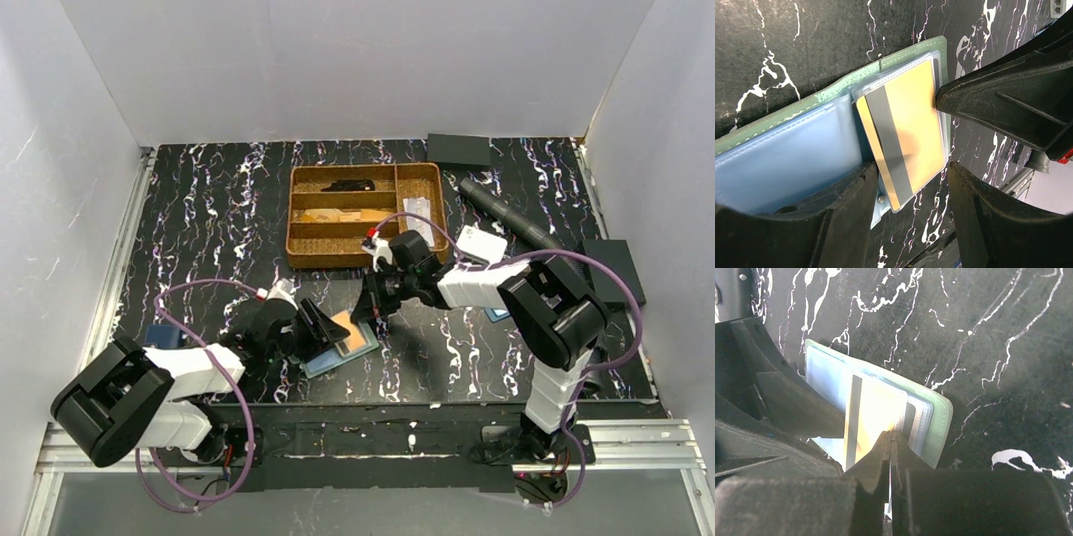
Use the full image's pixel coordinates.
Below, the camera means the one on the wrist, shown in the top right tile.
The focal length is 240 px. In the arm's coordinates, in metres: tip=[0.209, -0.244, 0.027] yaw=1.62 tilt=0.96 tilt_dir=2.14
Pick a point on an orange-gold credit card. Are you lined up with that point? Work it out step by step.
Orange-gold credit card: pixel (908, 129)
Spot straight below the gripper: (902, 161)
Offset right in the image ≈ 0.007 m
Offset up in the image ≈ 0.021 m
Image right, in the arm's axes = (cos(yaw), sin(yaw)) = (cos(1.62), sin(1.62)) = (-0.049, 0.999)
Image up, in the arm's axes = (-sin(yaw), cos(yaw)) = (-0.999, -0.049)
Move = offset right * image right + offset up * image up = 0.007 * (-0.049, 0.999) + 0.021 * (-0.999, -0.049) = (-0.021, 0.006) m
New position = tip + move = (0.209, -0.244) + (-0.021, 0.006) = (0.188, -0.238) m
Distance to move = sqrt((-0.021)^2 + 0.006^2) = 0.022 m
Lined up (within 0.02 m)? 0.022 >= 0.02, so no
